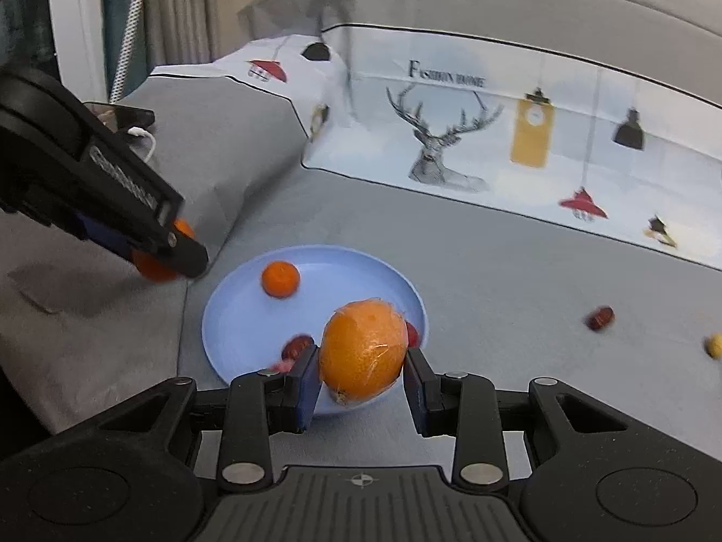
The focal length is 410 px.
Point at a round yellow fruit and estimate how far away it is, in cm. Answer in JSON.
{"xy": [365, 339], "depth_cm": 12.9}
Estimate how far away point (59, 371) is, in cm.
22.2
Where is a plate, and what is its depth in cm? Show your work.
Location: (248, 327)
Endpoints: (202, 325), (413, 286)
Span in pixels = √((413 - 202)² + (325 - 286)²) = 215 px
True span ≈ 19.6 cm
Distance = focal length · true span / span in pixels = 410 · 19.6 / 215 = 37.4 cm
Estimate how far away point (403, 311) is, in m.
0.367
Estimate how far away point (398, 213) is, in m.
0.521
